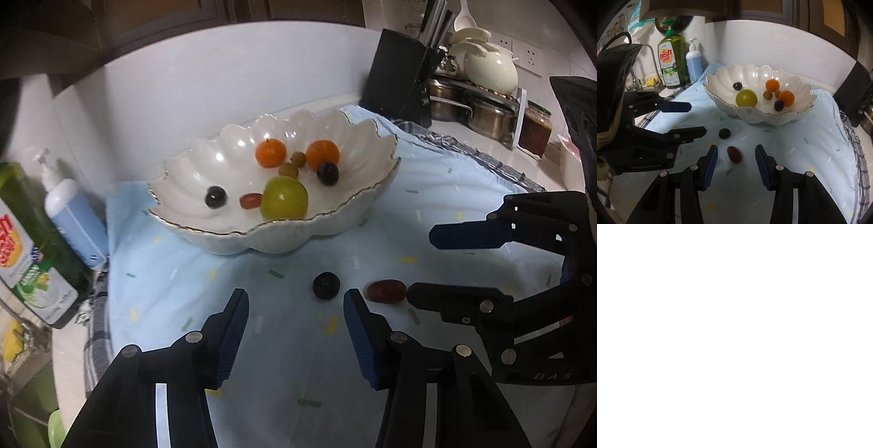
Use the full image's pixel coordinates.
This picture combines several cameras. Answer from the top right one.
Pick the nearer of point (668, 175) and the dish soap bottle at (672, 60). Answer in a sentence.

Of point (668, 175) and the dish soap bottle at (672, 60), the shallower in depth is point (668, 175).

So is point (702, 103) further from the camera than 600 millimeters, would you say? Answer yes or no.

No.

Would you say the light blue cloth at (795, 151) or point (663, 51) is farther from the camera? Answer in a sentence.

Comparing how far the light blue cloth at (795, 151) and point (663, 51) are from the camera, the farther is point (663, 51).

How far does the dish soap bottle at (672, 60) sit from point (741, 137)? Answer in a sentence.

The real-world distance between point (741, 137) and the dish soap bottle at (672, 60) is approximately 351 millimeters.

